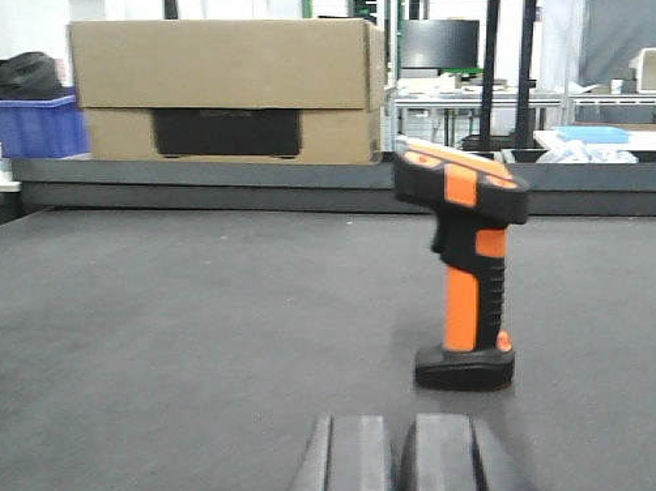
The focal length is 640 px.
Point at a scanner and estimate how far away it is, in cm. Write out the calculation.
Position in the image: (461, 274)
Edges: (461, 152), (461, 388)
Apparent span = 388 - 152 = 236 px
Actual span ≈ 17.5 cm
Depth = focal length * actual span / apparent span = 640 * 17.5 / 236 = 47.5 cm
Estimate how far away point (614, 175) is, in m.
1.01
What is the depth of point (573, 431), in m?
0.44
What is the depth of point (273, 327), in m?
0.61
